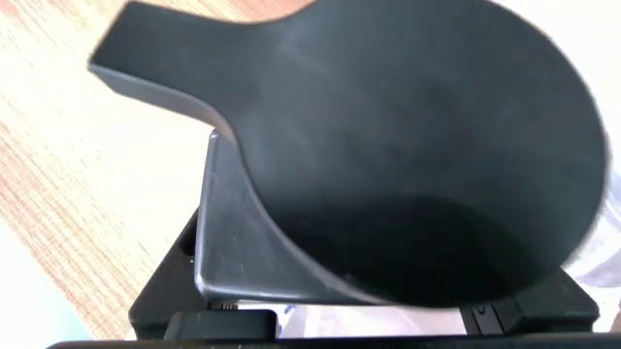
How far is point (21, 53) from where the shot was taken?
0.843 feet

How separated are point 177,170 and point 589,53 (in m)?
0.385

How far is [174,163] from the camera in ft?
0.777

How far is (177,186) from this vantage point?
0.759ft

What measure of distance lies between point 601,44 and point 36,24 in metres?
0.499

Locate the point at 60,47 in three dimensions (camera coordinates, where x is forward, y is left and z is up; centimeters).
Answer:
(26.1, 20.4, 10.4)

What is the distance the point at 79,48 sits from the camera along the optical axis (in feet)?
0.859

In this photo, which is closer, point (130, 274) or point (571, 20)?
point (130, 274)

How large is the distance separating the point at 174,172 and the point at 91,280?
0.089 meters

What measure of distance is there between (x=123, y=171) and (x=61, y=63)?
0.112m

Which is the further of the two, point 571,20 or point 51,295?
point 571,20

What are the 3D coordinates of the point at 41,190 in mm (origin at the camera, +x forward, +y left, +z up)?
(224, 189, -13)

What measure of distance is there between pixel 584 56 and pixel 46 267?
1.576 ft

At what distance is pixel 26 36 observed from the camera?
262 millimetres

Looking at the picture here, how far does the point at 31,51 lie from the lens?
0.258 meters

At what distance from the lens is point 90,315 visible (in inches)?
7.94

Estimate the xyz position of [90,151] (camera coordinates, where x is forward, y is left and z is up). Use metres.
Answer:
(0.236, 0.161, 0.015)

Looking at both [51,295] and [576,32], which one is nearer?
[51,295]

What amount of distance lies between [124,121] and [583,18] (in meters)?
0.408

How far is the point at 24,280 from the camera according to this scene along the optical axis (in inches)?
8.08

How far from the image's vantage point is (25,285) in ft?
0.670
